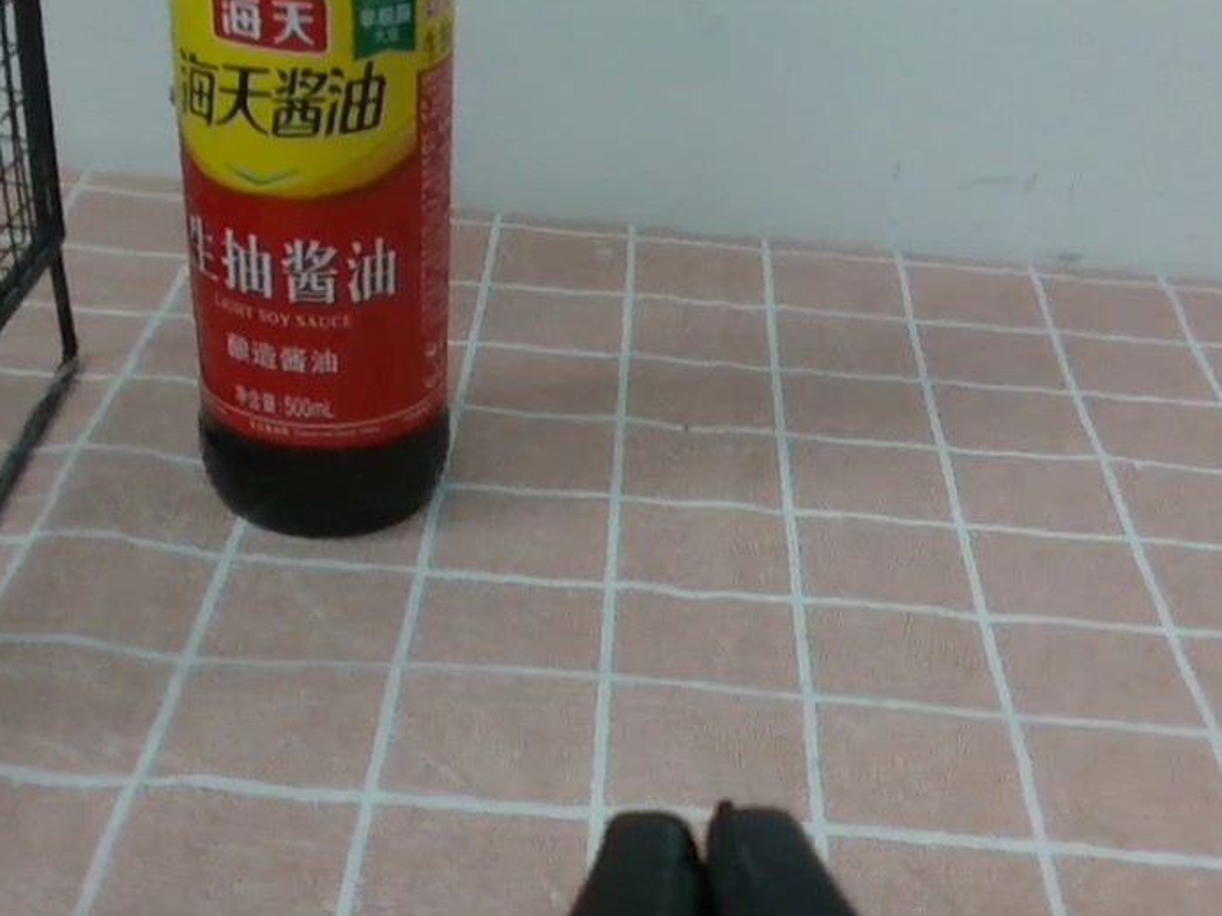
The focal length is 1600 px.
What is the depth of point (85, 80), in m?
0.589
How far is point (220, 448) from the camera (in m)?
0.407
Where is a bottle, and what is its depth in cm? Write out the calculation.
Pixel: (310, 204)
Edges: (184, 193), (450, 193)
Apparent size = 450 - 184 = 266 px
Physical size ~ 5.9 cm
Depth = focal length * physical size / apparent size = 1600 * 5.9 / 266 = 35.5 cm
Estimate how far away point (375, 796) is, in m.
0.352
